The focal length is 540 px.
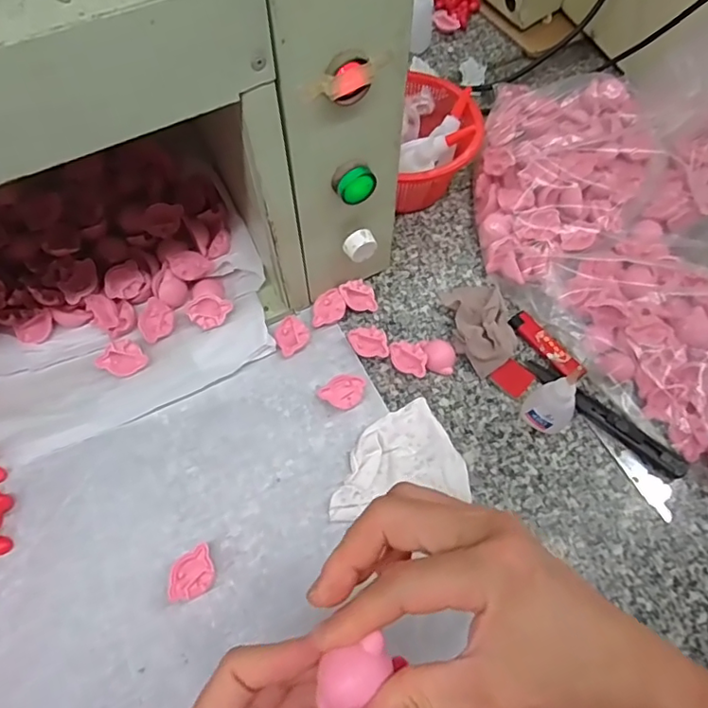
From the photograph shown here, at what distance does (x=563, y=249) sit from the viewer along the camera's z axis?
0.489 metres

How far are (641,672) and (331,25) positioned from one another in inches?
12.51

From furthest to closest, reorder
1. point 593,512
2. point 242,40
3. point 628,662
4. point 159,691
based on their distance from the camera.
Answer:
point 593,512, point 159,691, point 242,40, point 628,662

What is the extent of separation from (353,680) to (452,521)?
0.227 ft

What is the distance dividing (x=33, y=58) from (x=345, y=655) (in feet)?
0.880

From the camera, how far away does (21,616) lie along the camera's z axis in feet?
1.237

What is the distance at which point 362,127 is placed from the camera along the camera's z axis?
1.105 ft

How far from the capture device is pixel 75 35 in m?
0.220

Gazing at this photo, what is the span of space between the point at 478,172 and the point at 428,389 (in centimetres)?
23.2

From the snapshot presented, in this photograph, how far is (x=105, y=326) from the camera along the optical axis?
0.448m

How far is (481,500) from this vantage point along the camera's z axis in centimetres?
41.5

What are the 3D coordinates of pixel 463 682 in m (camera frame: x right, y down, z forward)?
(0.038, 0.115, 0.195)

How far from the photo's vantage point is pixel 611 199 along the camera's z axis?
496 millimetres

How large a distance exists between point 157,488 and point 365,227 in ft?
0.851

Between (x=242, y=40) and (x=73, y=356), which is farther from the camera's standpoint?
(x=73, y=356)

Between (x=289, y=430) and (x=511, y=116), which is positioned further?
(x=511, y=116)

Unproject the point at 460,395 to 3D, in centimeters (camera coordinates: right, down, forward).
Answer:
(8.9, 3.4, 45.5)

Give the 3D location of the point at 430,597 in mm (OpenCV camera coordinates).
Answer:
(28, 89, 201)

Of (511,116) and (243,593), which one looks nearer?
(243,593)

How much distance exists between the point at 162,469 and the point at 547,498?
0.970 ft

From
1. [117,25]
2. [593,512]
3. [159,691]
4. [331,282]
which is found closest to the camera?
[117,25]

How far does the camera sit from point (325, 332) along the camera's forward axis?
0.481m

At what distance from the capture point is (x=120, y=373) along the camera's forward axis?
440 mm
